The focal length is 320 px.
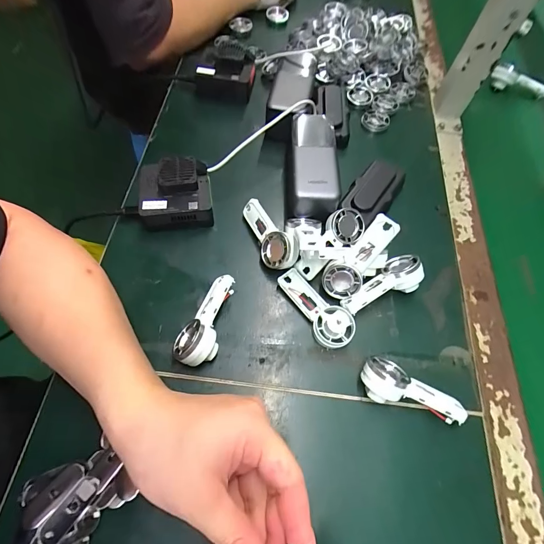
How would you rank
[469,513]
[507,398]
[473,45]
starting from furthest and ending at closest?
[473,45], [507,398], [469,513]

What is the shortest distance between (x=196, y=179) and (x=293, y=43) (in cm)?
32.3

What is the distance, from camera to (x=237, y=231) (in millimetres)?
382

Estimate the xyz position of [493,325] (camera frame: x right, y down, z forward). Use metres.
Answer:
(0.237, 0.058, 0.341)

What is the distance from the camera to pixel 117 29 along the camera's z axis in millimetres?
470

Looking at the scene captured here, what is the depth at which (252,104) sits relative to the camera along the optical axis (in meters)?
0.450

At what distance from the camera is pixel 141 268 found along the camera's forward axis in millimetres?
348

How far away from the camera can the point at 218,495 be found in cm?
18.2

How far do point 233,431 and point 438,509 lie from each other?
0.678 feet

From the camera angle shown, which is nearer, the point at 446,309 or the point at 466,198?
the point at 446,309

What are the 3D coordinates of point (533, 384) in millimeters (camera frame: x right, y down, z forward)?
(339, 145, 412)

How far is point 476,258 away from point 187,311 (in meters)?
0.342

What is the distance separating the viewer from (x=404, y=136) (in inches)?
17.92

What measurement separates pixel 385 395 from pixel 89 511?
10.05 inches

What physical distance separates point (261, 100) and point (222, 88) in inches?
2.47

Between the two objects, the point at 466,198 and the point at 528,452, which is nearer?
the point at 528,452

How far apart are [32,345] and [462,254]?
44.6 centimetres

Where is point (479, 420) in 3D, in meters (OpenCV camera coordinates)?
(0.192, 0.138, 0.295)

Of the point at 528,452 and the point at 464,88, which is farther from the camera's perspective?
the point at 464,88

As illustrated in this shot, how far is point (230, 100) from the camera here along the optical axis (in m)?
0.465

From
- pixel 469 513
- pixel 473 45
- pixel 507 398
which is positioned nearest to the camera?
pixel 469 513

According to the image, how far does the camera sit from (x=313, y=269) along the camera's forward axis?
0.341 meters

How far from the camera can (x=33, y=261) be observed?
263mm
